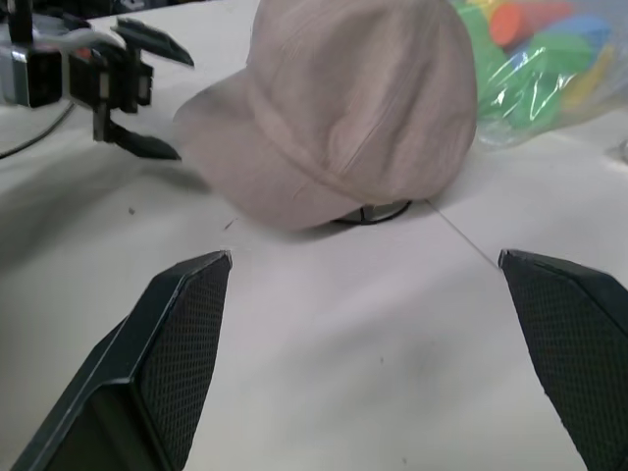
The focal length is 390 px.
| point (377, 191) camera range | 28.8 centimetres |
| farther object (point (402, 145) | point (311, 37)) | point (402, 145) |
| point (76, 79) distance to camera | 29.6 centimetres |
